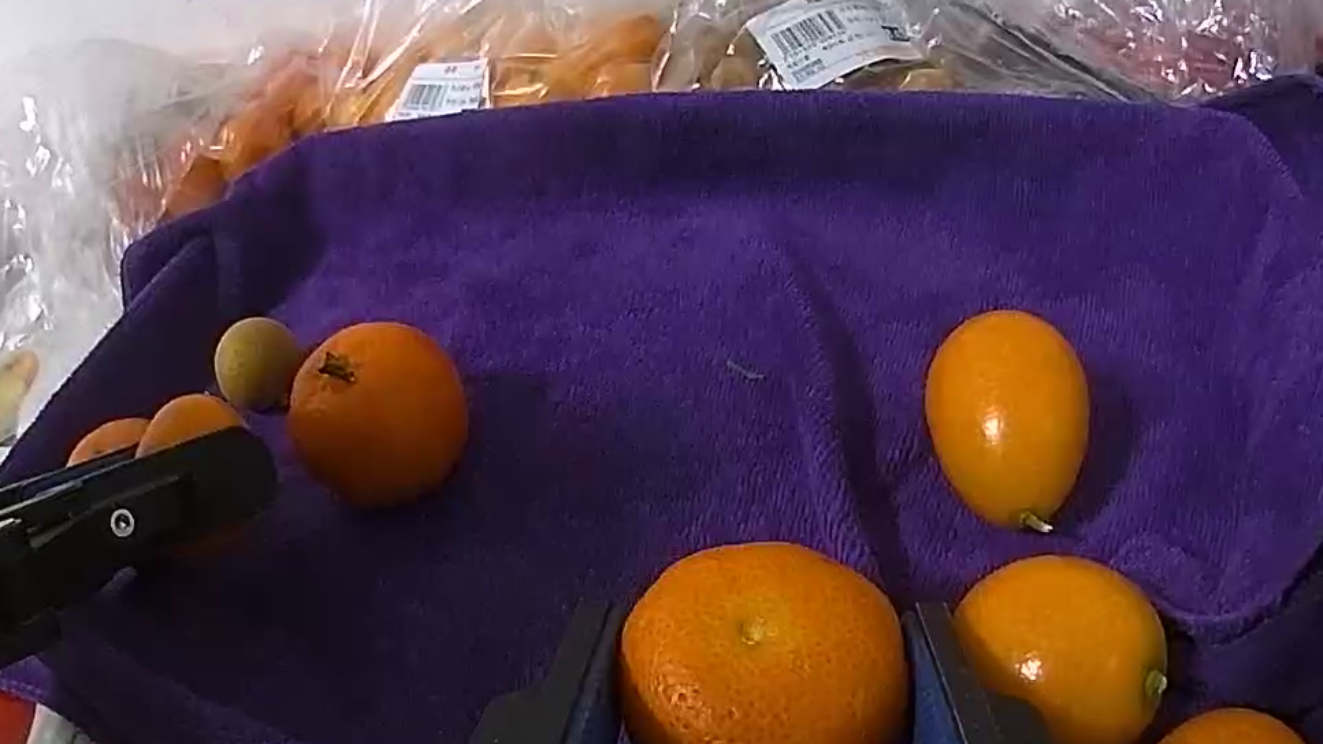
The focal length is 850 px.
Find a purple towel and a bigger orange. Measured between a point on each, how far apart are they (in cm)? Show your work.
Purple towel: at (695, 309), depth ≈ 21.4 cm
Bigger orange: at (764, 685), depth ≈ 9.6 cm
Gap in the image plane ≈ 6.0 cm
Depth gap = 21.4 - 9.6 = 11.8 cm
Straight-line distance = √(gap in the image plane² + depth gap²) = √(6.0² + 11.8²) = 13.2 cm
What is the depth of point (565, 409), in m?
0.196
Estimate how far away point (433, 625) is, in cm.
15.9
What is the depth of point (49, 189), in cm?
29.1
